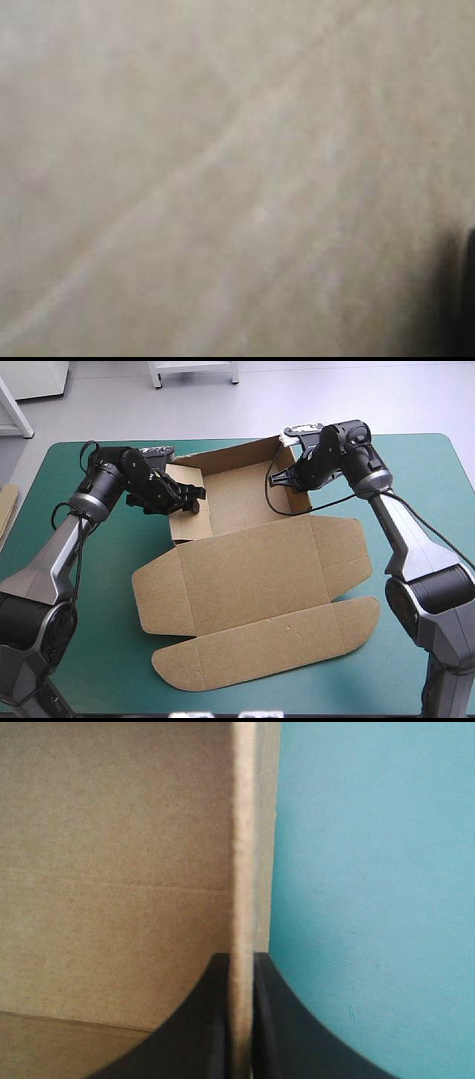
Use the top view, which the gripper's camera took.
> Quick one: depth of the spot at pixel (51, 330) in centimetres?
~6.6 cm
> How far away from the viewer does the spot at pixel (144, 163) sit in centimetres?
~7.0 cm
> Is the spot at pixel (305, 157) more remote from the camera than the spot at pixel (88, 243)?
Yes
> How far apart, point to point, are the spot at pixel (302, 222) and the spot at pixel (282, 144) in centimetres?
~0.9 cm
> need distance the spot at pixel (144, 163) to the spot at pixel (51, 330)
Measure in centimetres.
~1.4 cm
